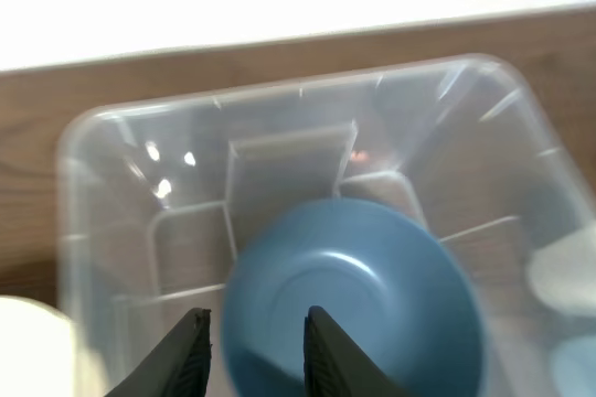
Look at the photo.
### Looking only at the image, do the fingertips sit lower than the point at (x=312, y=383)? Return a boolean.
False.

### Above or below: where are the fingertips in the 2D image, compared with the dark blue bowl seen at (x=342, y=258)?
Below.

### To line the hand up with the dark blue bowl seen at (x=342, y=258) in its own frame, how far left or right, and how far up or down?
Right 7.3 cm / down 9.1 cm.

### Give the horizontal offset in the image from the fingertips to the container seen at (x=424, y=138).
Right 14.0 cm.

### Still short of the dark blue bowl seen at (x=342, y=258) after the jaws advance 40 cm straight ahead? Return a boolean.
False

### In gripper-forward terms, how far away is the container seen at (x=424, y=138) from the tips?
20.5 cm.

